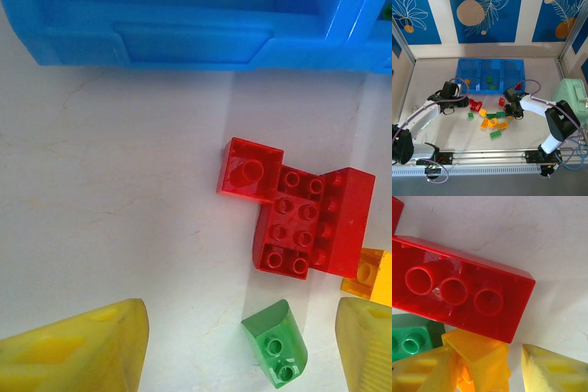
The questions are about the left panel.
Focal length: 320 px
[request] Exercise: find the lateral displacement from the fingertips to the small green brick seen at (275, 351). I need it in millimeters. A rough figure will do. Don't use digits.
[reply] right nineteen millimetres
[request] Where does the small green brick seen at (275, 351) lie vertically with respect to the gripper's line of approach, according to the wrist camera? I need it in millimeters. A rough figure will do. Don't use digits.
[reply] down seventy-seven millimetres
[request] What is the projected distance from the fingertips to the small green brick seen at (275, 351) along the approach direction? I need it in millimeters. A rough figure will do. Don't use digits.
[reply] forty-eight millimetres
